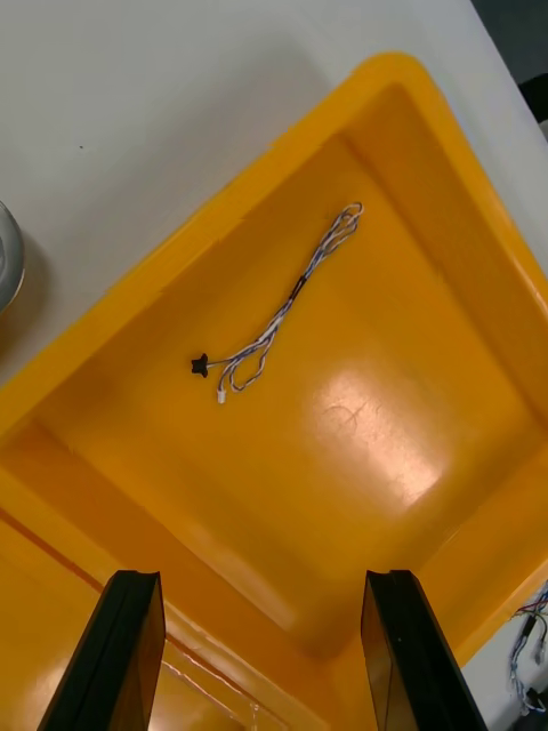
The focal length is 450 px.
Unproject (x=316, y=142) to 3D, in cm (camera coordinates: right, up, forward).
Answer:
(2.7, 11.4, 22.9)

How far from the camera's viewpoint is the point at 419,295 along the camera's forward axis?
32.9 centimetres

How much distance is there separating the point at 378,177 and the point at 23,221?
0.22 m

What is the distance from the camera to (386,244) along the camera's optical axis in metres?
0.32

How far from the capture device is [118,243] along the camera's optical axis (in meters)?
0.27

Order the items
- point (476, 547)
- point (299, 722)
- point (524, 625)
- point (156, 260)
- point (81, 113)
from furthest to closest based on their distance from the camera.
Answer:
point (524, 625) → point (476, 547) → point (299, 722) → point (81, 113) → point (156, 260)

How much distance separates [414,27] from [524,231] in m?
0.17

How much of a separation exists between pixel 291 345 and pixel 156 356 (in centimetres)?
9.0

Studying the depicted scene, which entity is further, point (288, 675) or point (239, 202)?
point (288, 675)

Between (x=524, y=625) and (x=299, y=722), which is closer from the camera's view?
(x=299, y=722)

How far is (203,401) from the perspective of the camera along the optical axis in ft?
0.98

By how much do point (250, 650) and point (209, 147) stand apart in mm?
315

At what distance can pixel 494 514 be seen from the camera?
364mm

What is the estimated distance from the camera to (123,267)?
0.904 feet

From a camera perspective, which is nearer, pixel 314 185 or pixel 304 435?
pixel 314 185

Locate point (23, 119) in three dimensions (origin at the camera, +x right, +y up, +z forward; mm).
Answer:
(-135, 137, 249)

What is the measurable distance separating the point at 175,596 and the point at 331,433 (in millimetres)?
148

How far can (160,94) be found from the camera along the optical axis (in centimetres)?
26.5

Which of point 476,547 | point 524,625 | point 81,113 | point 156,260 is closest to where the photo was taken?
point 156,260

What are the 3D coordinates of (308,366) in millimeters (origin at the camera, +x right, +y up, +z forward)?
(31, -1, 314)

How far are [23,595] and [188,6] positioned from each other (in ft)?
1.24

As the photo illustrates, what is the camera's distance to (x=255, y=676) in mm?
269

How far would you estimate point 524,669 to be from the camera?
432mm
